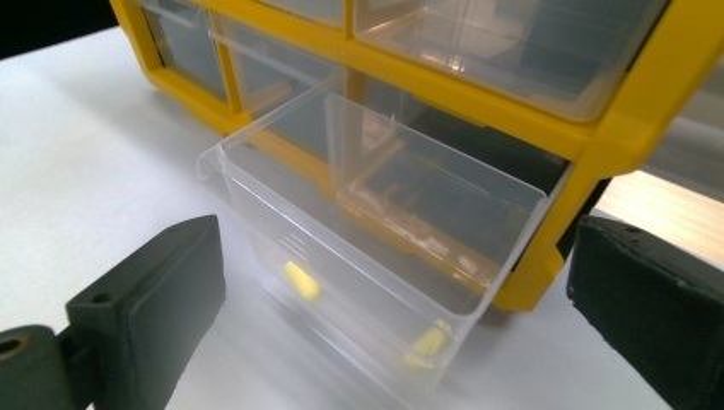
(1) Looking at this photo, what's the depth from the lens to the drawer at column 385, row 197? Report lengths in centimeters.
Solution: 22.5
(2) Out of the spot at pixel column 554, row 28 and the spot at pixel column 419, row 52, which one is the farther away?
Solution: spot at pixel column 419, row 52
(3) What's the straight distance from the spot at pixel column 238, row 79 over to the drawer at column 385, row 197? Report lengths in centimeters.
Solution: 14.9
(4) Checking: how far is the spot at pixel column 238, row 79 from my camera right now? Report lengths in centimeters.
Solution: 27.8
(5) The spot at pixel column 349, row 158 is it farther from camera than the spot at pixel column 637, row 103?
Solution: Yes.
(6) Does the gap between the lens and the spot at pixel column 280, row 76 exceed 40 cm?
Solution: No.
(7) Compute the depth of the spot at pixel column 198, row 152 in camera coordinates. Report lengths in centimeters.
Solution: 30.5
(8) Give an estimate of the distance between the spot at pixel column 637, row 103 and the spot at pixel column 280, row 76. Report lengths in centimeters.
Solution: 19.7
